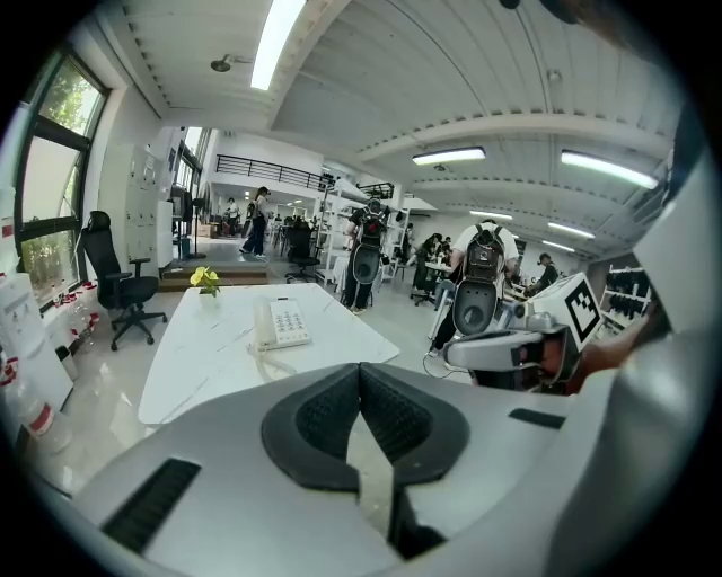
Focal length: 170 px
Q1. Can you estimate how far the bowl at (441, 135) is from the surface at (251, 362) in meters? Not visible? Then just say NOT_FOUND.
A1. NOT_FOUND

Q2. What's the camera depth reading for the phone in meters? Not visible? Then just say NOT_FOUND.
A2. 0.50 m

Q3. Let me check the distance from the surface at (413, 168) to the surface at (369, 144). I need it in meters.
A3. 1.20 m

